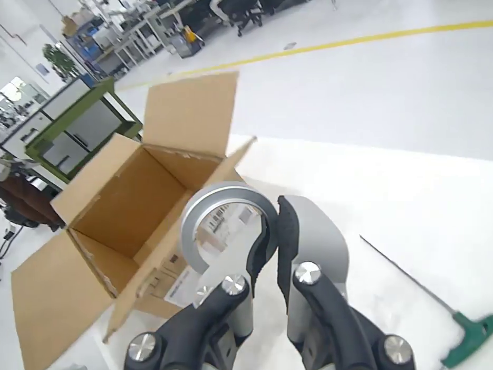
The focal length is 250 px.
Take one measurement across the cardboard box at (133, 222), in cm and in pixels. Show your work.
Real span ≈ 41.0 cm
Endpoints: (58, 357), (218, 74)
Apparent span = √((218 − 58)² + (357 − 74)²) = 325 px
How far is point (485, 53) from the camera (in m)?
1.385
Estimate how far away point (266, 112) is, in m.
2.124
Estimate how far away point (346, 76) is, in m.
1.905
